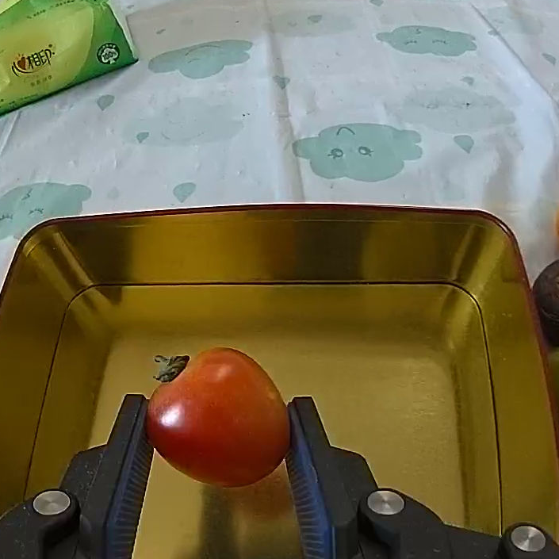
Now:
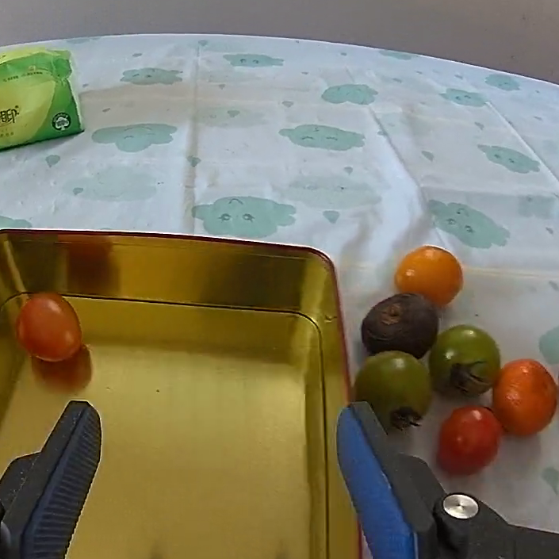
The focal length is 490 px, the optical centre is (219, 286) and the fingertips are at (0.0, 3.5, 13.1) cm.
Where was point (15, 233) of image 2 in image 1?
[66, 222]
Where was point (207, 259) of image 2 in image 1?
[333, 229]
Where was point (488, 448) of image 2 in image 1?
out of view
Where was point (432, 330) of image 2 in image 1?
out of view
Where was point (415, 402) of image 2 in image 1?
out of view
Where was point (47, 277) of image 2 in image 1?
[116, 265]
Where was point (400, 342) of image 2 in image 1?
out of view
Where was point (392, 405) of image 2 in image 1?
out of view
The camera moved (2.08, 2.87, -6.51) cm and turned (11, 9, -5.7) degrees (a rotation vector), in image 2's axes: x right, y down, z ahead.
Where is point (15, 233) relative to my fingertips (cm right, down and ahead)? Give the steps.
Match in image 1: (66, 222)
Lens distortion: large, but it mostly cancels out here
Corrected for the turn = (66, 222) rotated by (-11, -9, 5.7) degrees = (-19, 296)
Parallax in y = 296 - 233 = 63 px
Pixels from centre = 296 - 286 = 10 px
Depth = (focal length * move down - pixels from centre * move ahead) / parallax = (490 * 2.87 - 10 * (-6.51)) / 63 = (1406.3 - (-65.1)) / 63 = 1471.4 / 63 = 23.4 cm
Right of the camera ~ -10.5 cm
Down from the camera ~ -2.7 cm
Offset = (right, down, depth) - fingertips = (-10.5, -2.7, 23.4) - (0.0, 3.5, 13.1) = (-10.5, -6.2, 10.3) cm
Would the fingertips close on that exact spot? no
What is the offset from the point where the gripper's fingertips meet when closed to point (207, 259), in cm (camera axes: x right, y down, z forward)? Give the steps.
Match in image 1: (333, 229)
Lens distortion: small
Corrected for the turn = (333, 229) rotated by (-11, -9, 5.7) degrees = (254, 331)
Parallax in y = 331 - 259 = 72 px
Pixels from centre = 331 - 286 = 45 px
Depth = (focal length * move down - pixels from centre * move ahead) / parallax = (490 * 2.87 - 45 * (-6.51)) / 72 = (1406.3 - (-292.95)) / 72 = 1699.25 / 72 = 23.6 cm
Right of the camera = (x - centre x) * depth / focal length = (207 - 219) * 23.6 / 490 = -0.6 cm
Down from the camera = (y - centre y) * depth / focal length = (259 - 286) * 23.6 / 490 = -1.3 cm
Offset = (right, down, depth) - fingertips = (-0.6, -1.3, 23.6) - (0.0, 3.5, 13.1) = (-0.6, -4.8, 10.5) cm
Would the fingertips close on that exact spot? no
